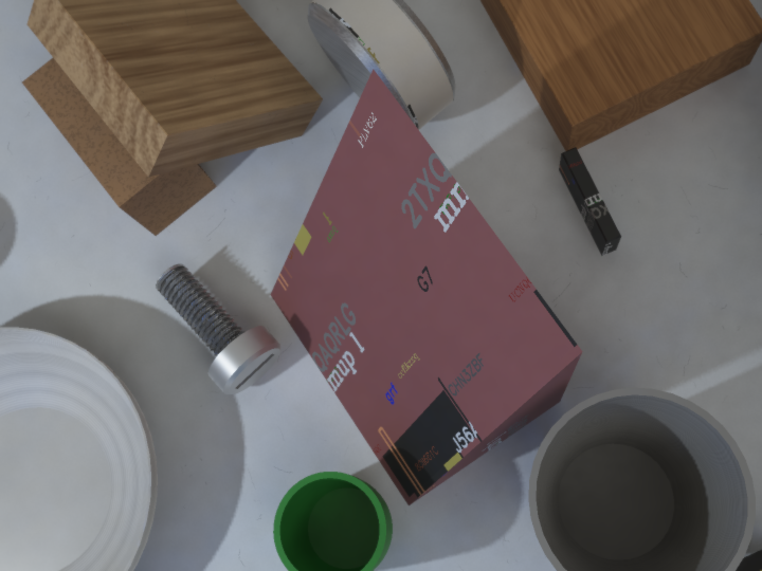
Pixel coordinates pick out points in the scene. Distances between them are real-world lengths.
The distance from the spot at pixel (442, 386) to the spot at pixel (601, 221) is 0.130 metres.
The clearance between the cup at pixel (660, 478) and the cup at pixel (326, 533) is 0.070 metres.
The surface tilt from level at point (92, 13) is 45 deg.
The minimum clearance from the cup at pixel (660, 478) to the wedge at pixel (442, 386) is 0.011 metres.
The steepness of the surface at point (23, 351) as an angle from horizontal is 48 deg.
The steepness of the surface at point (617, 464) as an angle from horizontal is 0 deg.
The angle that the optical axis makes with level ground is 75 deg.
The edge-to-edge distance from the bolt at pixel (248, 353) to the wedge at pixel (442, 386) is 0.014 metres.
